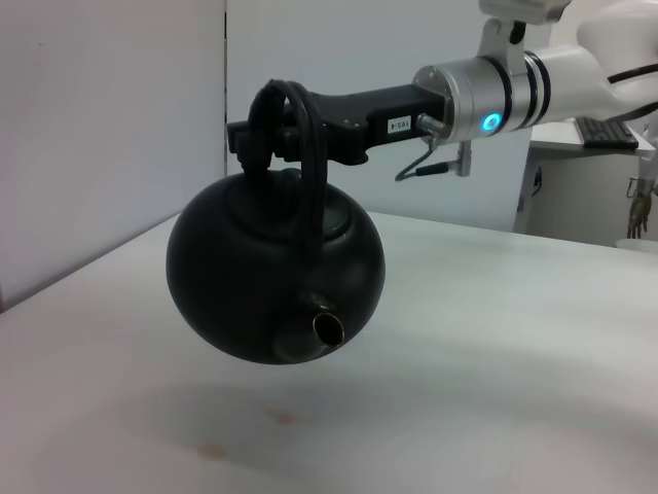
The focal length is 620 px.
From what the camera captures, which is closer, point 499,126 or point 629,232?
point 499,126

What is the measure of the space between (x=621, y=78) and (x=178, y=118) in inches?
19.22

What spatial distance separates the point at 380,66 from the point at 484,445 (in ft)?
1.695

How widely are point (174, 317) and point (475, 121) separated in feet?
0.967

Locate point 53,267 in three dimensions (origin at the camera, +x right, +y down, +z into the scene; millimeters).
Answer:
(-250, 16, 589)

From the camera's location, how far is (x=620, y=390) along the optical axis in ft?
1.540

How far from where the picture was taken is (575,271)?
2.235 ft

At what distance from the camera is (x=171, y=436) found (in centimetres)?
39.4

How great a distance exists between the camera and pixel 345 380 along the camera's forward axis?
46.2 cm

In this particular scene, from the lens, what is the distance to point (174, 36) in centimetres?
70.9

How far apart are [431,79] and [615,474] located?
27.4cm

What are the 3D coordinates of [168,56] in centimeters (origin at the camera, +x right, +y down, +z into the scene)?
(-17.2, -21.6, 70.5)

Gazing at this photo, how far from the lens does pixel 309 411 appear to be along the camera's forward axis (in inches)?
16.74

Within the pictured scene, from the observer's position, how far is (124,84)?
2.095ft

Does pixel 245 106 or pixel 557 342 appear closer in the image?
pixel 557 342

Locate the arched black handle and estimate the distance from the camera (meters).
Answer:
(312,170), 0.320 meters

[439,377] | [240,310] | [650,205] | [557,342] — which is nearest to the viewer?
[240,310]

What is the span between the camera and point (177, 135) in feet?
2.471
